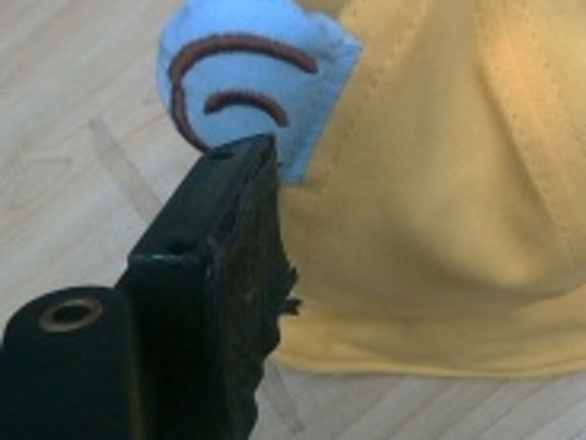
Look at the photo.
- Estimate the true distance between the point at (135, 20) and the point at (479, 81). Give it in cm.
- Approximately 19 centimetres.
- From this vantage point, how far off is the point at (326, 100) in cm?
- Approximately 14 centimetres.
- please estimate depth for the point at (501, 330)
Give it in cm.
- Approximately 21 centimetres.
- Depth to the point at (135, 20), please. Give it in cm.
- Approximately 30 centimetres.
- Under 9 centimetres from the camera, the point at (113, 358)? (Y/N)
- Y.
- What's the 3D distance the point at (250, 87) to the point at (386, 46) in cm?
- Approximately 3 centimetres.
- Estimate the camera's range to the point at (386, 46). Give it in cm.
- Approximately 13 centimetres.
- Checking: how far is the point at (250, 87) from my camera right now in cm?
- Approximately 14 centimetres.
